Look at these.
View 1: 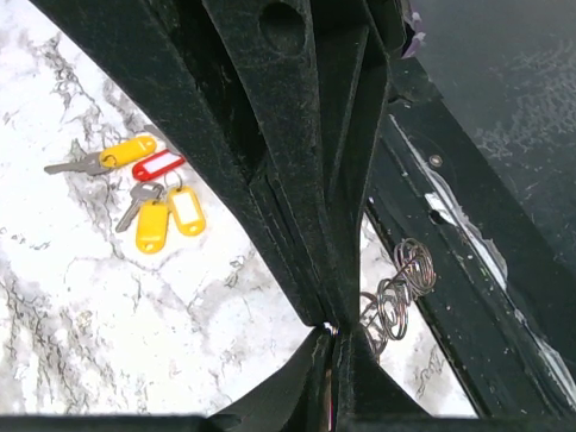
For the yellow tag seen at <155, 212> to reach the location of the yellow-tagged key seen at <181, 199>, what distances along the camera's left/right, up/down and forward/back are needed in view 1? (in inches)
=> right 0.7, up 0.5, forward 0.4
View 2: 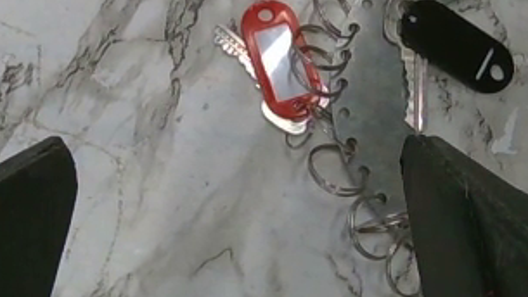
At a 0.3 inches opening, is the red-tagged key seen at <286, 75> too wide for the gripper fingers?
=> Yes.
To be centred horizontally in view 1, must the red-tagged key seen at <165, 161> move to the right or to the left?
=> right
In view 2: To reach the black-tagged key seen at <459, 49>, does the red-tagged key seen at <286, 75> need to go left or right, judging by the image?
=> right
